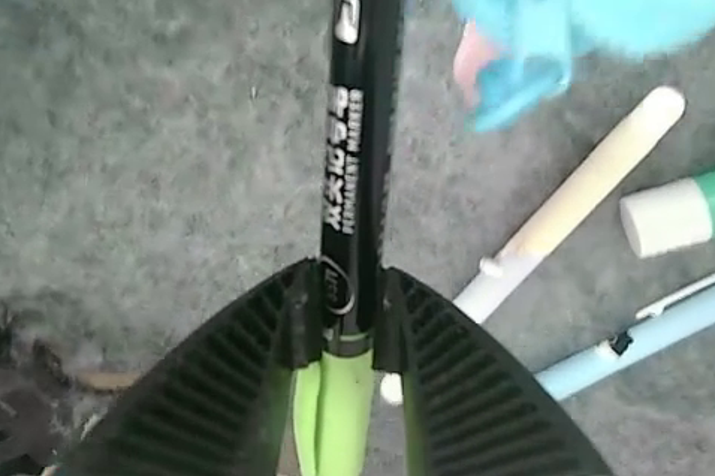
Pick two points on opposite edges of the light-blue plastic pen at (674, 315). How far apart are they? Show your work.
True span ≈ 1.5 cm
Endpoints: (665, 297), (685, 337)
Span in the image = √((685 - 665)² + (337 - 297)²) = 45 px
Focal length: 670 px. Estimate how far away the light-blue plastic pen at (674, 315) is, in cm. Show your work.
Distance from the camera = focal length · true span / span in the image = 670 · 1.5 / 45 = 22.3 cm
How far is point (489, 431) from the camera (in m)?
0.092
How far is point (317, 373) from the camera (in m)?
0.135
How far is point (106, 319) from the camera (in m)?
0.240
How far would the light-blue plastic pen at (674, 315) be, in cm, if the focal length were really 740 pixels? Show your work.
Distance from the camera = focal length · true span / span in the image = 740 · 1.5 / 45 = 24.7 cm
